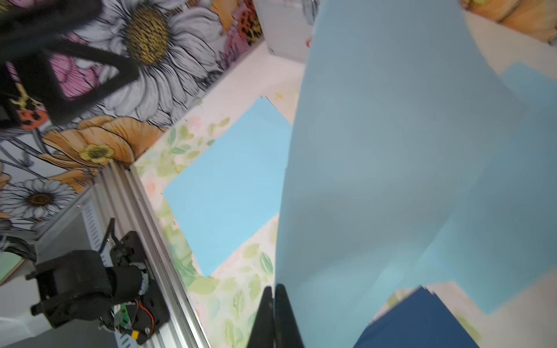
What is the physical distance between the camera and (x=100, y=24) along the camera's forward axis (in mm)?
363

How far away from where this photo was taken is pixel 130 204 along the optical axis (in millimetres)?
452

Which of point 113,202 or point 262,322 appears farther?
point 113,202

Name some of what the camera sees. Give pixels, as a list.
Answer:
- light blue paper (392,150)

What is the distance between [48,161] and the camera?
443mm

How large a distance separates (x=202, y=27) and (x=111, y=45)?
0.189 metres

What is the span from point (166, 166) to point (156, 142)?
0.306ft

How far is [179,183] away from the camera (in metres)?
0.437

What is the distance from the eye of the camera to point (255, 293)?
32.8 centimetres

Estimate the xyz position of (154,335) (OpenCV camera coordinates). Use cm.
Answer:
(-21.7, 26.1, 35.4)

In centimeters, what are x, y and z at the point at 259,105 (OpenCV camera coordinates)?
(-3.1, -15.6, 42.7)

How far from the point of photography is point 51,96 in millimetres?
158

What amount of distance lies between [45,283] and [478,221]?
0.595 meters

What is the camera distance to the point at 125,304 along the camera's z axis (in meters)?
0.358

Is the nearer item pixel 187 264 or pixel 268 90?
pixel 187 264

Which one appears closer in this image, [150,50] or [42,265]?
[42,265]

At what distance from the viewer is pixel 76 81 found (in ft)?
1.277

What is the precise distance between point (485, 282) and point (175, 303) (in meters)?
0.478
